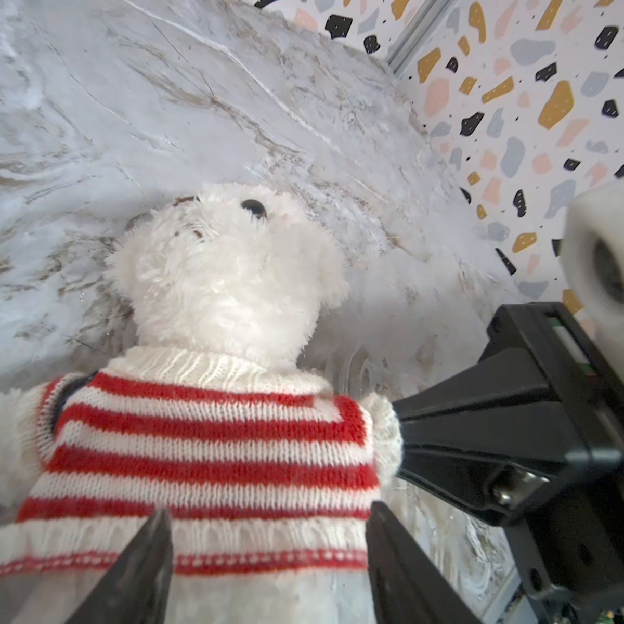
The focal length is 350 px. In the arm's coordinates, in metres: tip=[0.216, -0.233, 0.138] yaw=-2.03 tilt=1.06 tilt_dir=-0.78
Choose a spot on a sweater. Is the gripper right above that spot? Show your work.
Sweater: pixel (208, 449)
Where the gripper would land: (216, 533)
Error right in the picture ≈ -0.003 m
Error up in the picture ≈ 0.026 m
Picture right, in the arm's axes = (cos(yaw), sin(yaw)) = (cos(-2.03), sin(-2.03)) = (-0.443, -0.896)
Picture up, in the arm's axes = (-sin(yaw), cos(yaw)) = (0.896, -0.443)
Move = error right × picture right + error up × picture up = -0.003 × (-0.443, -0.896) + 0.026 × (0.896, -0.443) = (0.025, -0.009) m
Target = tip + move = (0.216, -0.233) + (0.025, -0.009) = (0.241, -0.242) m
Length of the move = √(0.025² + (-0.009)²) = 0.027 m
Lined up (within 0.02 m)? 0.027 ≥ 0.02, so no
